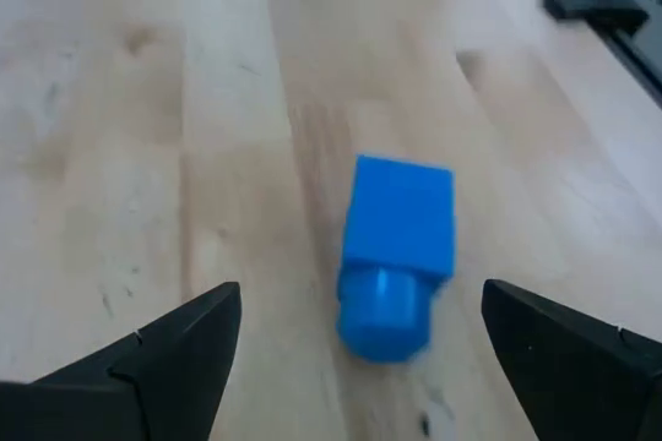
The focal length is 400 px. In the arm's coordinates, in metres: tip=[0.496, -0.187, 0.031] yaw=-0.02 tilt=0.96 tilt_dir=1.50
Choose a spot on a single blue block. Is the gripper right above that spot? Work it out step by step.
Single blue block: pixel (396, 259)
Going straight down, the gripper lands at: (357, 296)
Error right in the picture ≈ 0.011 m
Error up in the picture ≈ 0.009 m
Picture right, in the arm's axes = (cos(yaw), sin(yaw)) = (cos(-0.02), sin(-0.02)) = (1.000, -0.020)
Picture up, in the arm's axes = (-sin(yaw), cos(yaw)) = (0.020, 1.000)
Move = error right * picture right + error up * picture up = 0.011 * (1.000, -0.020) + 0.009 * (0.020, 1.000) = (0.011, 0.009) m
Target = tip + move = (0.496, -0.187) + (0.011, 0.009) = (0.507, -0.178) m
Length of the move = sqrt(0.011^2 + 0.009^2) = 0.014 m
Lined up (within 0.02 m)? 0.014 < 0.02, so yes
